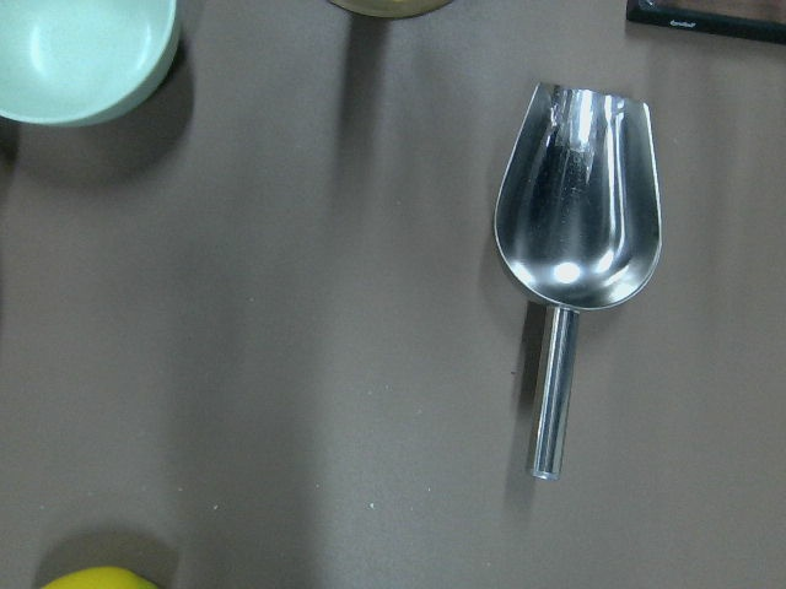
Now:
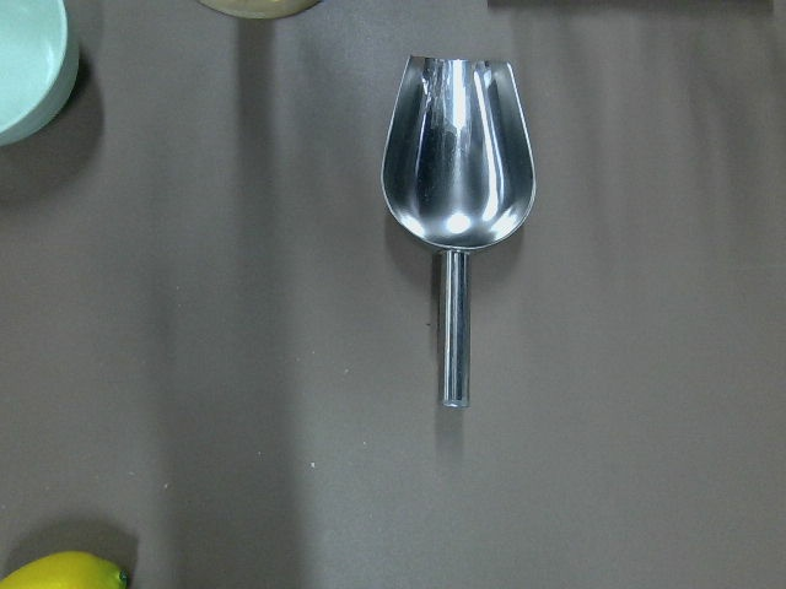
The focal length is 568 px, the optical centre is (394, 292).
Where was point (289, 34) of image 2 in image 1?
[404, 38]
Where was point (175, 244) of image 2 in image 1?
[254, 252]
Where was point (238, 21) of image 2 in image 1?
[351, 16]
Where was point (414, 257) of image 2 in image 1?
[508, 296]
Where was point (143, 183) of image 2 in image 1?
[227, 181]
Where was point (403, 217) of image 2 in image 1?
[512, 263]
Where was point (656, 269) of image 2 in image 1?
[767, 346]
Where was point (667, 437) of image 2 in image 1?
[751, 527]
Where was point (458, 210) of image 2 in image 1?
[568, 256]
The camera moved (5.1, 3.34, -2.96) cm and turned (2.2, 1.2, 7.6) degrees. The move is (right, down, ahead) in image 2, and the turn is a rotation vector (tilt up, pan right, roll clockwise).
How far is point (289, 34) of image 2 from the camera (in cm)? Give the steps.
In image 1: (404, 38)
Lens distortion: small
Without the rotation = (404, 38) rotated by (-2.2, -1.2, -7.6) degrees = (360, 65)
Parallax in x = 360 - 289 = 71 px
Pixels from centre = 360 - 394 = -34 px
Depth = (focal length · move right - pixels from centre · move ahead) / parallax = (568 · 5.1 - (-34) · (-2.96)) / 71 = (2896.8 - 100.64) / 71 = 2796.16 / 71 = 39.4 cm
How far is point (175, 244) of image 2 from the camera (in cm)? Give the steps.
In image 1: (254, 252)
Lens distortion: small
Without the rotation = (254, 252) rotated by (-2.2, -1.2, -7.6) degrees = (239, 293)
Parallax in x = 239 - 175 = 64 px
Pixels from centre = 239 - 394 = -155 px
Depth = (focal length · move right - pixels from centre · move ahead) / parallax = (568 · 5.1 - (-155) · (-2.96)) / 64 = (2896.8 - 458.8) / 64 = 2438 / 64 = 38.1 cm
